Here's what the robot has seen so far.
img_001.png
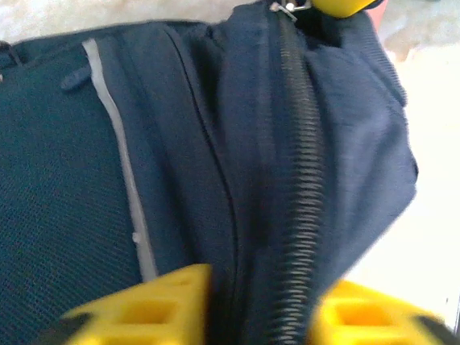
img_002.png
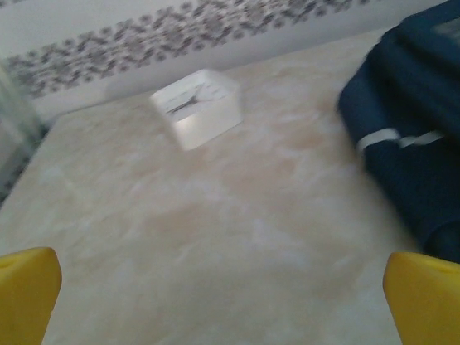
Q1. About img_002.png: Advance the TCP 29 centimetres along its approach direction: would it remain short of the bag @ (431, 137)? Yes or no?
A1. no

